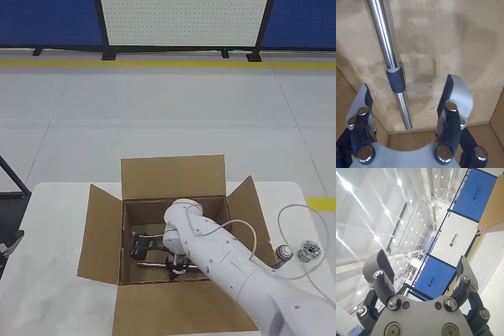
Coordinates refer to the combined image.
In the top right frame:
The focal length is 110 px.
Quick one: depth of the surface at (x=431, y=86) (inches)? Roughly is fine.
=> Approximately 7 inches
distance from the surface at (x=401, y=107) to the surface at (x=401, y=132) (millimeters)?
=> Approximately 112 millimeters
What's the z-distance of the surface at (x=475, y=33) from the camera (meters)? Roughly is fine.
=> Approximately 0.12 meters
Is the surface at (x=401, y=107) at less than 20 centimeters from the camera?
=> Yes
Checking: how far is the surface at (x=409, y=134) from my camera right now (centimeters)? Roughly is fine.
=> Approximately 25 centimeters
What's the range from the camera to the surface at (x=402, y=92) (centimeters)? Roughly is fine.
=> Approximately 15 centimeters
